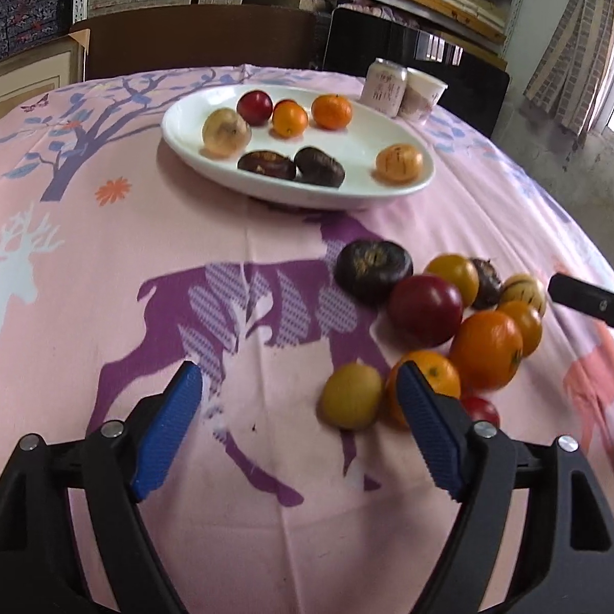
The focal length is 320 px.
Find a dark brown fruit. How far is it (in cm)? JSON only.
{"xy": [321, 169], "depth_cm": 20.9}
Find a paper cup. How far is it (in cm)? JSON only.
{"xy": [423, 90], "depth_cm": 39.7}
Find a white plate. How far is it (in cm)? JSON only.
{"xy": [369, 132], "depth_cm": 33.3}
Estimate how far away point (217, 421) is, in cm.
12.4
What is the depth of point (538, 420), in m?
0.142
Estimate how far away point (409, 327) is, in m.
0.149
